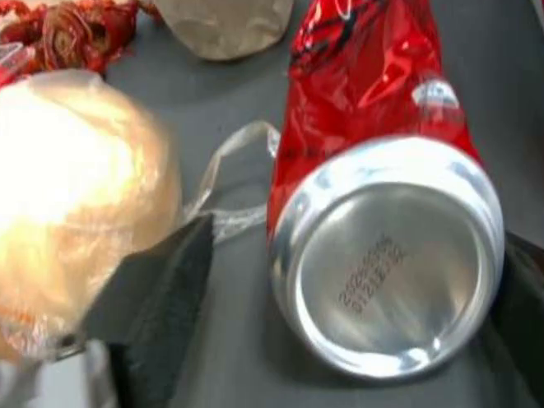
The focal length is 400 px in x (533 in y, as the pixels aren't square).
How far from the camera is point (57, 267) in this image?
134 mm

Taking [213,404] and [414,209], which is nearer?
[414,209]

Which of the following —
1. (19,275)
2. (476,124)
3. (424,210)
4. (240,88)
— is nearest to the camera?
(424,210)

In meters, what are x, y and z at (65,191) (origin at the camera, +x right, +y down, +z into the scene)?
(-0.065, -0.003, 0.133)

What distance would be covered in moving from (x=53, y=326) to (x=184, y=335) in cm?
5.5

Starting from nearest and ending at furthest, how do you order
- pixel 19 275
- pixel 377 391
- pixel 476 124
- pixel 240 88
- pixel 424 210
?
pixel 424 210
pixel 377 391
pixel 19 275
pixel 476 124
pixel 240 88

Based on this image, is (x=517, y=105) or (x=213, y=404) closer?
(x=213, y=404)

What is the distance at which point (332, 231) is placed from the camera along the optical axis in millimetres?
91

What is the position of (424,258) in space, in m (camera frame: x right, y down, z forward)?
(0.036, 0.010, 0.091)

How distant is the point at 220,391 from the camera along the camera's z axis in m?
0.123

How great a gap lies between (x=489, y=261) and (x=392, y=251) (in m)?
0.023

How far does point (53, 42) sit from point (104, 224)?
0.770 ft

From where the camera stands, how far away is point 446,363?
10.8cm

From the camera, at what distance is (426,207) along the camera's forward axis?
0.085m

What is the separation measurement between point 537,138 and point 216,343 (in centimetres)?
14.1

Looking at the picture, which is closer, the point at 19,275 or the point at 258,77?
the point at 19,275

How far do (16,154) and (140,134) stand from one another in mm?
38

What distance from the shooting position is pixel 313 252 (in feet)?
0.305

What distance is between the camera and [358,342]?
0.333ft

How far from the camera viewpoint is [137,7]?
0.378 m

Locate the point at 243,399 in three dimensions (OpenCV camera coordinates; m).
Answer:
(-0.008, 0.044, 0.119)

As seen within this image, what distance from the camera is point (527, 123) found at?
16.4 centimetres

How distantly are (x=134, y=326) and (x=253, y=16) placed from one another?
201 millimetres
